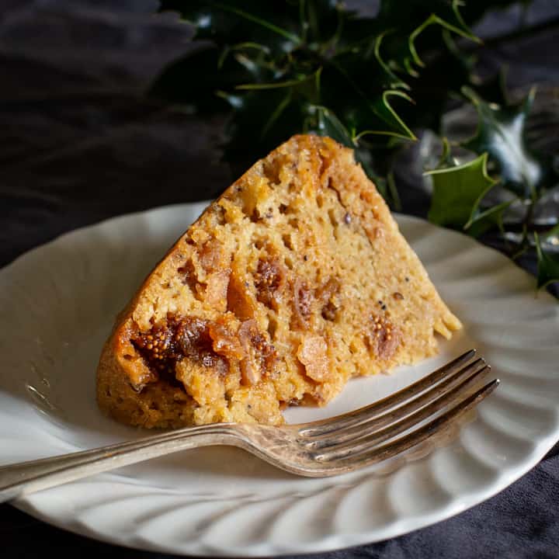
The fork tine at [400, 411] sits 31.6 centimetres from the camera.
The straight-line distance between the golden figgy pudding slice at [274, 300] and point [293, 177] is 3.5 centimetres.
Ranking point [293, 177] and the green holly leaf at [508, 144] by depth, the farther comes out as the green holly leaf at [508, 144].
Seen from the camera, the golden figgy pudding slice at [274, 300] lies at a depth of 33.4 centimetres.
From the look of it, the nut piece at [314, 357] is 33.6 centimetres from the camera.
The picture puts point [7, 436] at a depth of 30.6 centimetres.
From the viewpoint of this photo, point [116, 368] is 31.8 centimetres away.
